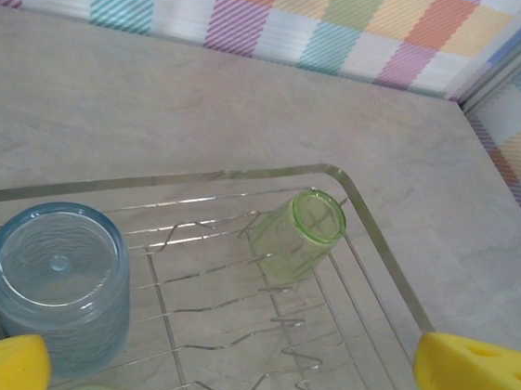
**Tell me the sideways offset of the light blue cup at [58, 263] relative to the end effector.**
81 millimeters left

**how far do I still have to push forward to be even with the light blue cup at [58, 263]**
79 millimeters

